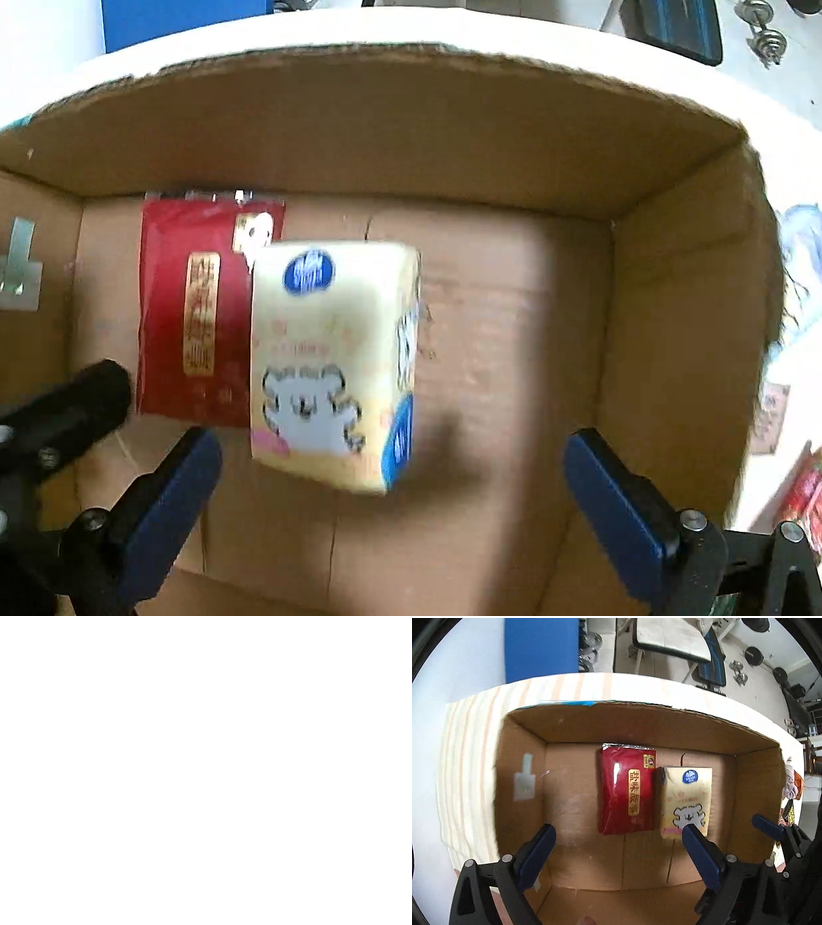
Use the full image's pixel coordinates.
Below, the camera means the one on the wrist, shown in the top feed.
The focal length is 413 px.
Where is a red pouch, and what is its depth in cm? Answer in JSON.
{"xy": [194, 321], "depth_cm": 19.6}
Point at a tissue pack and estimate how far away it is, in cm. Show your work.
Position in the image: (335, 360)
Edge pixels: (332, 486), (335, 239)
Size in pixels = sqrt((335 - 332)**2 + (486 - 239)**2) = 247 px
Real size ~ 10.2 cm
Distance from the camera = focal length * real size / size in pixels = 413 * 10.2 / 247 = 17.1 cm
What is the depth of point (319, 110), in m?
0.126
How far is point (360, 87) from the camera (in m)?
0.110
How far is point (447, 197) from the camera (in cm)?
19.8
